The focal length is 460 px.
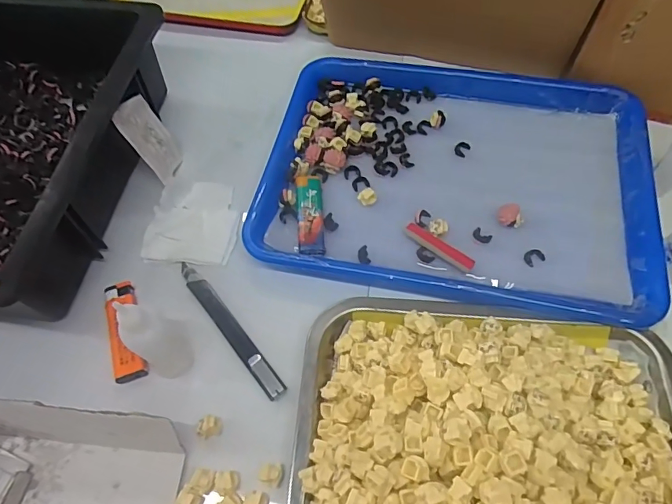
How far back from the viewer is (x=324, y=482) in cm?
28.2

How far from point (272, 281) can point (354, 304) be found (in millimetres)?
81

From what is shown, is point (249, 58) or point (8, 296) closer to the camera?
point (8, 296)

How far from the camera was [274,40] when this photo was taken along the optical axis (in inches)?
21.78

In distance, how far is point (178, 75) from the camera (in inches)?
20.03

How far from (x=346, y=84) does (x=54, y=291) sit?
338 mm

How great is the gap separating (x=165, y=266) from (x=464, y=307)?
25.4cm

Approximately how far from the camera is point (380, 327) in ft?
1.161

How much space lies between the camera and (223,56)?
1.741 ft

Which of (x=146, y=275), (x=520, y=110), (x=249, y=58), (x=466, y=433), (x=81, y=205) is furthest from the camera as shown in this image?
(x=249, y=58)

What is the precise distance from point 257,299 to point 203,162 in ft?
0.525

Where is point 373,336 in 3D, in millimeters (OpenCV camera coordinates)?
(29, 64, 350)

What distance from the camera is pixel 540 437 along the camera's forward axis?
27.0cm

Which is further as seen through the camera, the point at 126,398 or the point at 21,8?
the point at 21,8

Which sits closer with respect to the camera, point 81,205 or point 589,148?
point 81,205

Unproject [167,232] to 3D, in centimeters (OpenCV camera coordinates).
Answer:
(-15.1, -1.8, 41.6)

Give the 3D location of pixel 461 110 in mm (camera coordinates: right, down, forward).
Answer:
(128, -144, 472)

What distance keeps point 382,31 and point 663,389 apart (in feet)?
1.424

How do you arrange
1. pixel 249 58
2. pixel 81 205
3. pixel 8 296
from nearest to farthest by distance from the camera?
pixel 8 296 < pixel 81 205 < pixel 249 58

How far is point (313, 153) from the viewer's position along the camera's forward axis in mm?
436

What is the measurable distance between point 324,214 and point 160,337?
0.169 meters

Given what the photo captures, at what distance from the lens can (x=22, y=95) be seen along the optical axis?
502 mm

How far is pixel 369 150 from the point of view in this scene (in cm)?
44.4
